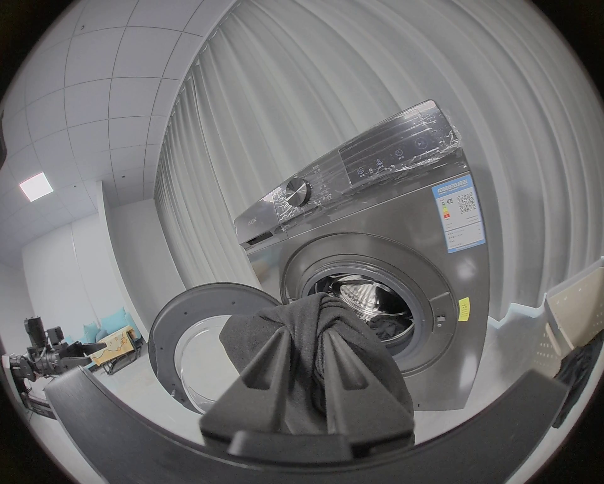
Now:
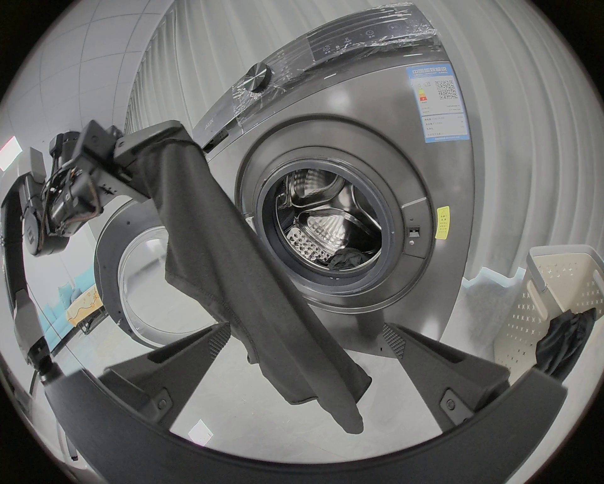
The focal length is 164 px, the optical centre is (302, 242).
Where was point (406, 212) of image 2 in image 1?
[433, 303]
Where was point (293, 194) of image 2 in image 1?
hidden
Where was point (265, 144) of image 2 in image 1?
[308, 248]
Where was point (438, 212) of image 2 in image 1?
[460, 303]
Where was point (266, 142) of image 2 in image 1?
[309, 247]
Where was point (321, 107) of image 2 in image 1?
[357, 226]
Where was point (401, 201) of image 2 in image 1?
[428, 296]
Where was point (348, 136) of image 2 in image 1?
[382, 249]
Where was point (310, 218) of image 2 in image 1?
[342, 287]
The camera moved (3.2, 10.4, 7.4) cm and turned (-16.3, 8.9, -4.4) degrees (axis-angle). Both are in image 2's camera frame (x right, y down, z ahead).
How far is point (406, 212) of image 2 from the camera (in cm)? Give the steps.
Match in image 1: (433, 303)
Lens distortion: too large to triangulate
Depth ≈ 23.7 cm
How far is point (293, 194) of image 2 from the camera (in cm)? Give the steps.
Match in image 1: hidden, so can't triangulate
Depth ≈ 67.7 cm
